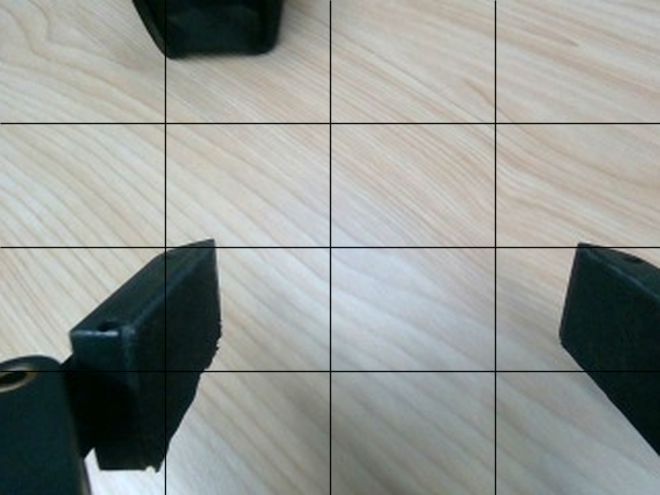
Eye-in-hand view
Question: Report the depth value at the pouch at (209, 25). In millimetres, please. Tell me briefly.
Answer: 208 millimeters or so.

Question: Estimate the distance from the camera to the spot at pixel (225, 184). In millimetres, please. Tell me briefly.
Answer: Approximately 174 millimeters.

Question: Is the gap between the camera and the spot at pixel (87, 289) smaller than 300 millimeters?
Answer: yep

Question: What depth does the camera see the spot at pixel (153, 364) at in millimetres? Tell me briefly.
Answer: Approximately 71 millimeters.

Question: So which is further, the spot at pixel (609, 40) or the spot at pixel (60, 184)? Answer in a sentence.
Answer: The spot at pixel (609, 40) is farther.

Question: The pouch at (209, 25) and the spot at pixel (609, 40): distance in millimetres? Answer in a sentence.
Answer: That's roughly 192 millimeters.

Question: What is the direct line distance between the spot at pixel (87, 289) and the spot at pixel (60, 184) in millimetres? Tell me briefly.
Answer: About 55 millimeters, straight-line.

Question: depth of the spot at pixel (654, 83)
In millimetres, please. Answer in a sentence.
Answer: It's about 192 millimeters away.

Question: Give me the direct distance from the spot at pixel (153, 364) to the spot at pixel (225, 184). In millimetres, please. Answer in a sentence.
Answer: My estimate is 112 millimeters.

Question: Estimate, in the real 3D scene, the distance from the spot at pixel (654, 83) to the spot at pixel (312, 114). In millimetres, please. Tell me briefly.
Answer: 153 millimeters

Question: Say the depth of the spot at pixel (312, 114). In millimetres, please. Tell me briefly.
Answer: Depth: 194 millimeters.

